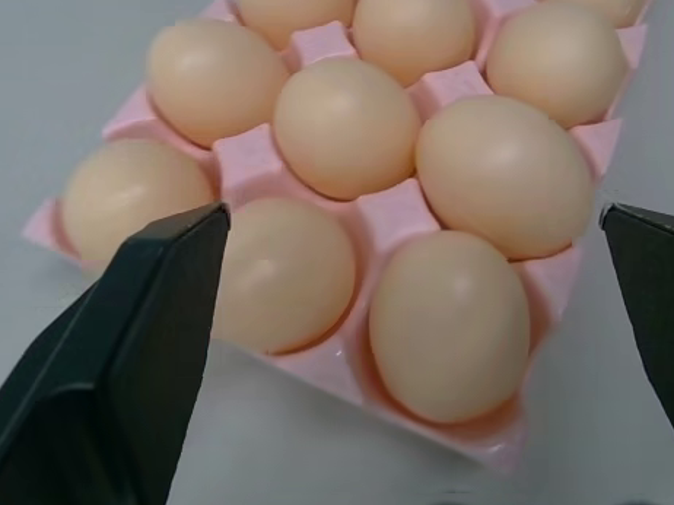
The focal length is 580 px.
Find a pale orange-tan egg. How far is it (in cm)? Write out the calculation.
Position in the image: (450, 324)
Endpoints: (449, 231), (449, 423)
Size in pixels = 423 - 231 = 192 px
True size ≈ 4.2 cm
Depth = focal length * true size / size in pixels = 580 * 4.2 / 192 = 12.7 cm
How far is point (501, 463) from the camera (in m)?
0.121
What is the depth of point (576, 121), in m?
0.165
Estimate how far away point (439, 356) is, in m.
0.119
